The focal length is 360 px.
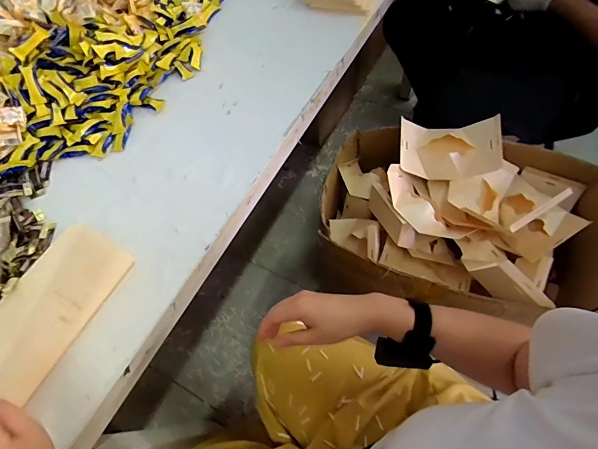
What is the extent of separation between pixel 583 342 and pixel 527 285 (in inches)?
16.29

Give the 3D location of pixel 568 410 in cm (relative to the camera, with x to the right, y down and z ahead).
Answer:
(17.8, 12.3, 23.8)

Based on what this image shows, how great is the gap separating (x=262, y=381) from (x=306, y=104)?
50.2 cm

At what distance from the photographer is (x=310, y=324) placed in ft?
1.463

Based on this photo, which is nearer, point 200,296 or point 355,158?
point 355,158

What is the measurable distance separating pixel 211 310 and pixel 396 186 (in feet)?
2.548

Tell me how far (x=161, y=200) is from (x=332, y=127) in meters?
1.099

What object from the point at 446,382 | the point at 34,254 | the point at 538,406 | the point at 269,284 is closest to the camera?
the point at 538,406

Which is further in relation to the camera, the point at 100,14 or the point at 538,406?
the point at 100,14

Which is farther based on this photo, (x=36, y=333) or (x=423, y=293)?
(x=423, y=293)

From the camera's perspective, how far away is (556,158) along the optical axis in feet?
2.547

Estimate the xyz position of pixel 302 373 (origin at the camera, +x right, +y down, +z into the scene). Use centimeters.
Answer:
(0.6, 25.2, 60.8)

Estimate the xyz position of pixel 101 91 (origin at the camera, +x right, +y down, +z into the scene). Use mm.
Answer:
(-357, -239, 649)

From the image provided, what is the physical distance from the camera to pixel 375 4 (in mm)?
742

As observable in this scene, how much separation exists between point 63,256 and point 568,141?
4.890 feet

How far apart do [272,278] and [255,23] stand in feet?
2.533

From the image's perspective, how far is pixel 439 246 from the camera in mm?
841

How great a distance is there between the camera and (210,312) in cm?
121.2

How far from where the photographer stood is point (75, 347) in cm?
45.3

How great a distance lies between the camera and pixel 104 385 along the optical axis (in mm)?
436

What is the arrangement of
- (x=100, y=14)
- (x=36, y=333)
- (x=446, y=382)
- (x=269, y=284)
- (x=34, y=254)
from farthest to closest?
(x=269, y=284) > (x=100, y=14) > (x=446, y=382) > (x=34, y=254) > (x=36, y=333)

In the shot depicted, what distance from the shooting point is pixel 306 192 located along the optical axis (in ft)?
4.588

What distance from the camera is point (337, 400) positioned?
580mm
